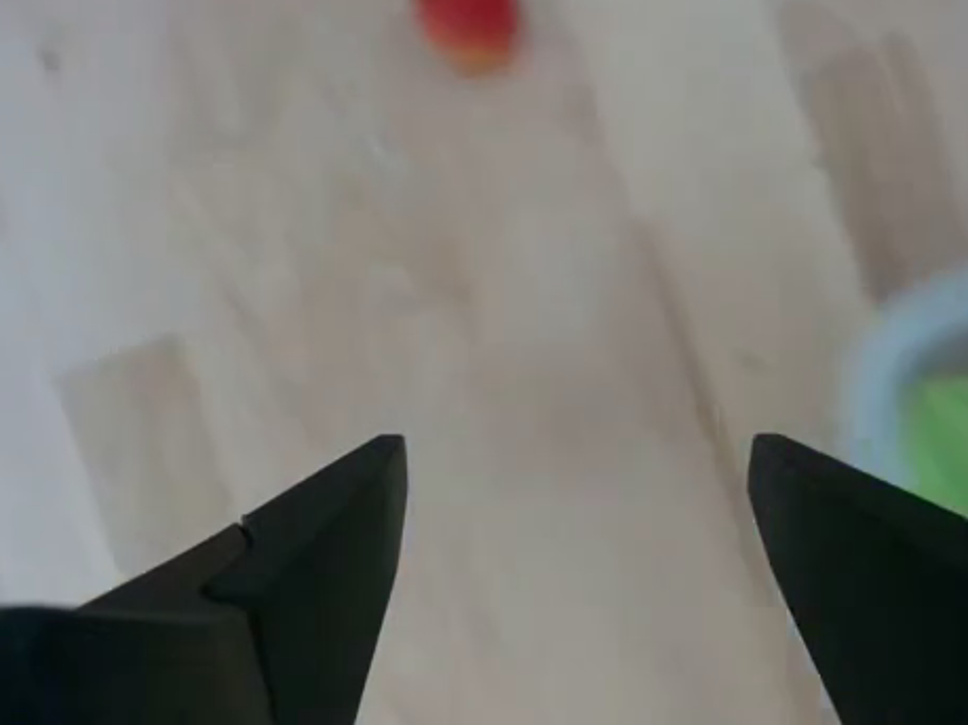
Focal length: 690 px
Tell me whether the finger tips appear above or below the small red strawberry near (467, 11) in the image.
below
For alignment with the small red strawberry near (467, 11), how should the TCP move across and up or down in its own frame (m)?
left: 0.024 / up: 0.077
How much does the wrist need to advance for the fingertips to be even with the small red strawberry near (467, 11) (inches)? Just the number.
3.6
